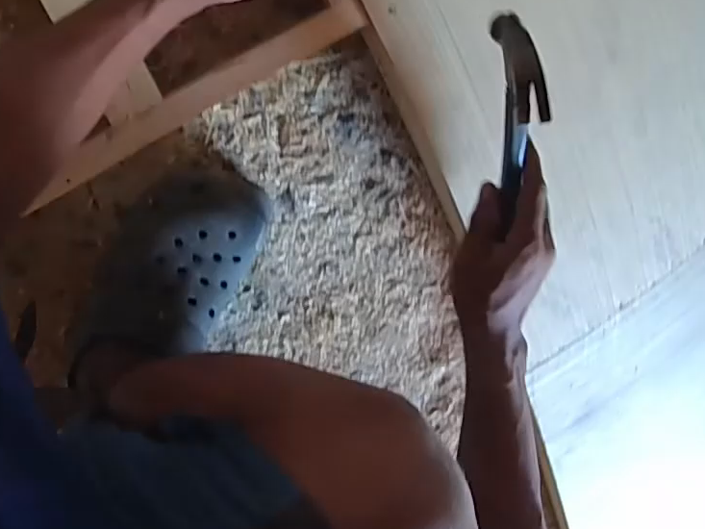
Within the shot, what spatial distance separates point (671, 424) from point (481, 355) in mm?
530

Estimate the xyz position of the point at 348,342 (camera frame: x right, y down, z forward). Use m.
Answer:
(-0.003, 0.088, 0.668)

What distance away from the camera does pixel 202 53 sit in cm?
51.0

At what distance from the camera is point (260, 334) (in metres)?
0.635

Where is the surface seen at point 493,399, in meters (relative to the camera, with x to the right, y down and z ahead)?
(0.120, 0.116, 0.480)

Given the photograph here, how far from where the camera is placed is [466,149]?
521 millimetres

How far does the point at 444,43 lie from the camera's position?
0.479 metres

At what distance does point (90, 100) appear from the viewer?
1.069 ft

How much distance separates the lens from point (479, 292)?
47.3 centimetres

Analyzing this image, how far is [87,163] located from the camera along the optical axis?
0.457 meters

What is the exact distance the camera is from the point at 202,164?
0.537m

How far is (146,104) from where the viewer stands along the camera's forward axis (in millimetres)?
450

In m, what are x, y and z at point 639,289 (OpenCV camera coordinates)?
(0.347, 0.043, 0.653)
